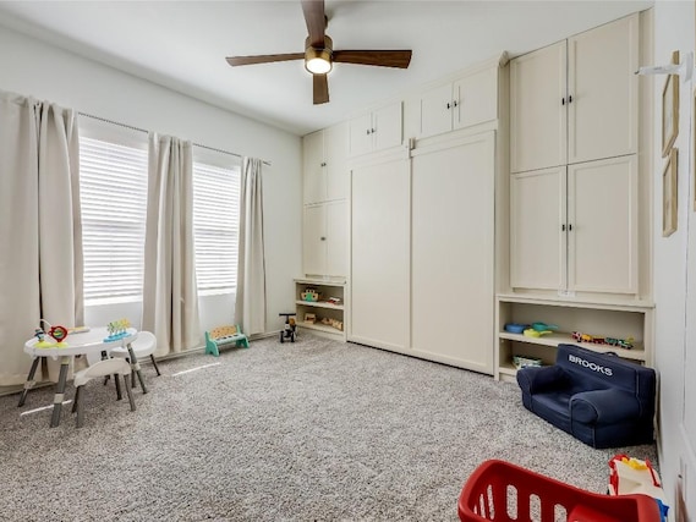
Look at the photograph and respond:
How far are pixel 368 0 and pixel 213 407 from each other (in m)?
3.01

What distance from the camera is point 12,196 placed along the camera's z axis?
7.99 feet

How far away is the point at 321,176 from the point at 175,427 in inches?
138

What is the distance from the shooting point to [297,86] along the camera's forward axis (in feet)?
11.3

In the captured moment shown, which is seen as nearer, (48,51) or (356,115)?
(48,51)

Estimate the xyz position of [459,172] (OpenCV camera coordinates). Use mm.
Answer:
(1033, -824, 3197)

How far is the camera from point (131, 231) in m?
3.16

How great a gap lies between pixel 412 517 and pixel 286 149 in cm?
440

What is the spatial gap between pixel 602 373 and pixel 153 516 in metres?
2.53

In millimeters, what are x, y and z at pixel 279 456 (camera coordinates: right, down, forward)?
(-365, 1032, 1757)

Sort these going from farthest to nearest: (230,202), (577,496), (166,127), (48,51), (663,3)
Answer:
1. (230,202)
2. (166,127)
3. (48,51)
4. (663,3)
5. (577,496)

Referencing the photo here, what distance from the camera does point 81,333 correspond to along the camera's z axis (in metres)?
2.44

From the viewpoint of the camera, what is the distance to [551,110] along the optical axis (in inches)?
111

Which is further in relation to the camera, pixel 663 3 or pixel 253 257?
pixel 253 257

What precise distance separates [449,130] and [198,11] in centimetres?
228

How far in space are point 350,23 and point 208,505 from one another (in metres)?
3.09

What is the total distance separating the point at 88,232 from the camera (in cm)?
289

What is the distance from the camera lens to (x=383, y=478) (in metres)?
1.60

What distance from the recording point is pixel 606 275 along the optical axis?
2582mm

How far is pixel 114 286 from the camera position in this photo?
3.04 meters

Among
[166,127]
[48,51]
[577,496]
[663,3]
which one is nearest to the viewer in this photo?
[577,496]

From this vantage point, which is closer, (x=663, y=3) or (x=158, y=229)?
(x=663, y=3)

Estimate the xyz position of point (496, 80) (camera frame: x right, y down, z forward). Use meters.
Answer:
(1.26, -1.55, 2.95)
